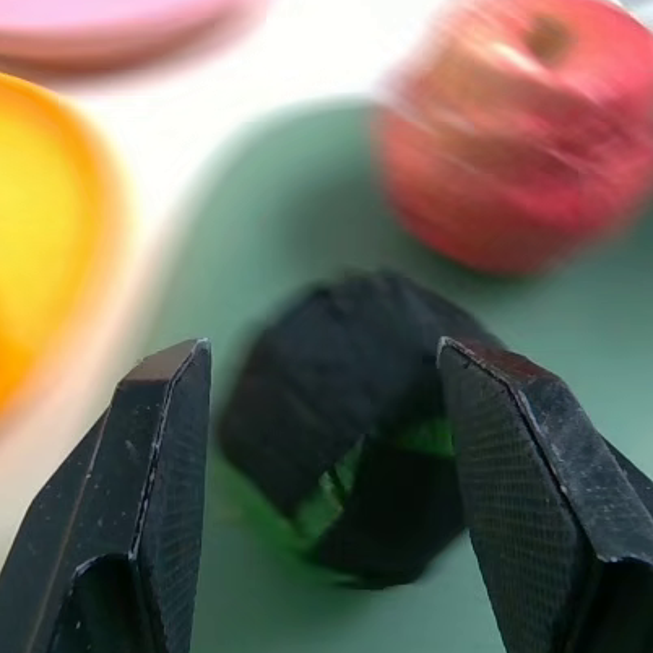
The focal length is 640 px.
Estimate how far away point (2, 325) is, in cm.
18.7
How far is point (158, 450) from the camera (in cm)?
7.0
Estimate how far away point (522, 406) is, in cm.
7.4
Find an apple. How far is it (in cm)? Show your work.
Position in the image: (520, 125)
Endpoints: (435, 247), (624, 12)
Apparent size = sqrt((624 - 435)^2 + (247 - 12)^2) = 302 px
Actual size: about 7.8 cm
Depth = focal length * actual size / apparent size = 640 * 7.8 / 302 = 16.5 cm
